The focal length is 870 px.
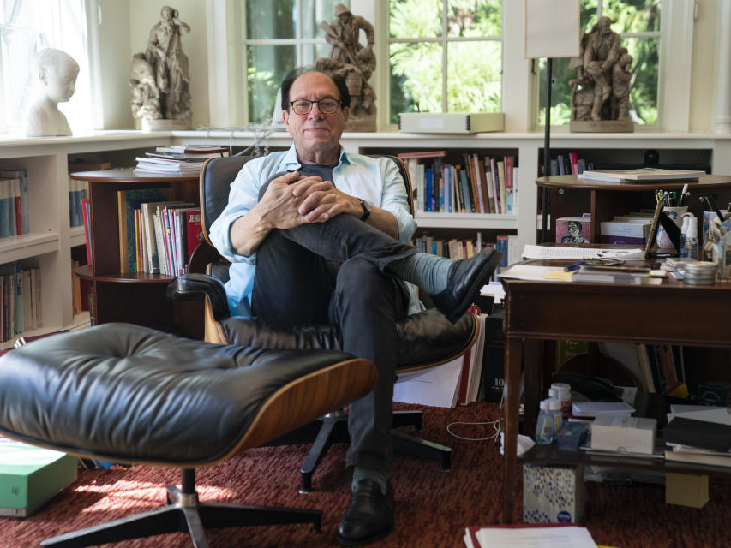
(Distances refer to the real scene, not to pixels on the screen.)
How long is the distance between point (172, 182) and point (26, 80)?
46.6 inches

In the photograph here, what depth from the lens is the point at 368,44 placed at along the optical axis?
399cm

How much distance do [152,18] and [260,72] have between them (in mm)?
596

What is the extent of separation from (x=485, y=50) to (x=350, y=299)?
2.47 m

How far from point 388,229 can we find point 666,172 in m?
0.89

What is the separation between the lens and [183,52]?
4320mm

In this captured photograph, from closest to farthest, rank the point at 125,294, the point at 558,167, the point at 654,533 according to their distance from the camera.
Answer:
the point at 654,533, the point at 125,294, the point at 558,167

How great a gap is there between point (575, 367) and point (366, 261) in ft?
3.03

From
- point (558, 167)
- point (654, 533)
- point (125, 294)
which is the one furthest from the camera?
point (558, 167)

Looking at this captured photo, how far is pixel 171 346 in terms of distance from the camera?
1.85m

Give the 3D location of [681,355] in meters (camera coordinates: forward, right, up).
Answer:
(2.59, 0.95, -0.25)

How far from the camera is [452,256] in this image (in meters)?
4.08

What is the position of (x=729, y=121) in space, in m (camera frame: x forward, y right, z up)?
(3.61, 1.52, 0.64)

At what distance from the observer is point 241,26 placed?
439cm

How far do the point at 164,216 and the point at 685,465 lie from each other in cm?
184

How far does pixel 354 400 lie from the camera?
5.71 feet

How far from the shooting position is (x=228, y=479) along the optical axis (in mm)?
2256

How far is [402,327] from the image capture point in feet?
7.11

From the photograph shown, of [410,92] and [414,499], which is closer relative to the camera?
[414,499]

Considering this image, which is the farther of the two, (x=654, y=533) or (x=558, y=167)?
(x=558, y=167)

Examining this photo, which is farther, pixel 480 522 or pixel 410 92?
pixel 410 92

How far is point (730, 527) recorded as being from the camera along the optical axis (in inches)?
76.2

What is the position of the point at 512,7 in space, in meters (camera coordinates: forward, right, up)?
(3.95, 0.67, 1.21)
